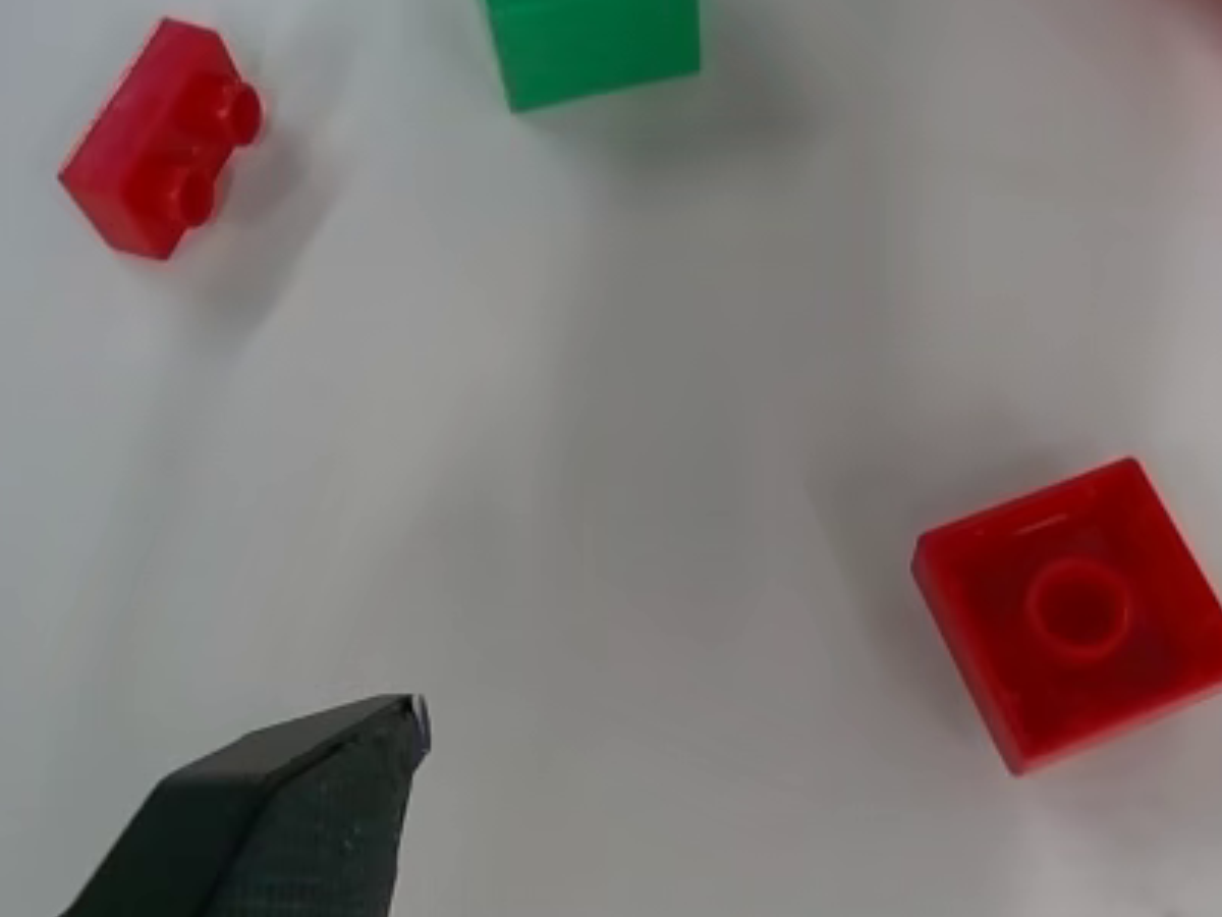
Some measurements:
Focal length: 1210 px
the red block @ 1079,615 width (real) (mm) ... 34
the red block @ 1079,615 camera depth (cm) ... 15.7
